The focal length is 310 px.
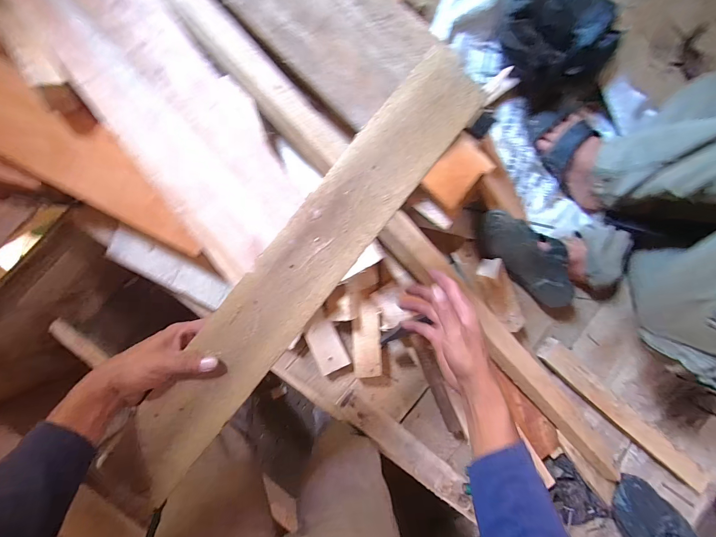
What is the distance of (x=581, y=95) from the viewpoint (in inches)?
26.48

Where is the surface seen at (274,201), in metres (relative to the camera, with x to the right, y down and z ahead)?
(-0.135, -0.108, 0.505)

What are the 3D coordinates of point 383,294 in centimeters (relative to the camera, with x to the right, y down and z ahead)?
(5.1, 5.2, 63.1)

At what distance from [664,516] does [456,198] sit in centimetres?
81.8

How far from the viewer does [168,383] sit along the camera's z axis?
13.70 inches

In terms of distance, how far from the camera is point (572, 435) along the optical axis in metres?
0.657

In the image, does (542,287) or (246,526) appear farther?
(542,287)

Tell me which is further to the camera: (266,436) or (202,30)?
(266,436)

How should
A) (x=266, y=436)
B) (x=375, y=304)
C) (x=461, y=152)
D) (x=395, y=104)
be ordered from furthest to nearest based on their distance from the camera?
(x=266, y=436) > (x=375, y=304) > (x=461, y=152) > (x=395, y=104)

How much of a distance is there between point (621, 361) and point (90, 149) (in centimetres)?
115.6

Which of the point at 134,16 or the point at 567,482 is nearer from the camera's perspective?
the point at 134,16

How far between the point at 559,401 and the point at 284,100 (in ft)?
2.539

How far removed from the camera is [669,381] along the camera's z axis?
721 millimetres

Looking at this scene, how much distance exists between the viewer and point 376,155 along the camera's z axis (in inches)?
13.73

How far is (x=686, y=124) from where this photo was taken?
51.7cm

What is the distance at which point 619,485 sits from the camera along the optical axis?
713mm

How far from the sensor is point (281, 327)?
348mm

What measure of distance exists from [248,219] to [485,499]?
1.544 ft

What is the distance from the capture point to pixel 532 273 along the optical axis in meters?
0.661

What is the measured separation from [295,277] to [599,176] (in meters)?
0.631

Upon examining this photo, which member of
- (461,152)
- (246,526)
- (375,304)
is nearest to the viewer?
(246,526)

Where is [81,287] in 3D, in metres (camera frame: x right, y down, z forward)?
(-0.758, 0.053, 0.857)

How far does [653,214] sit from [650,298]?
0.168m
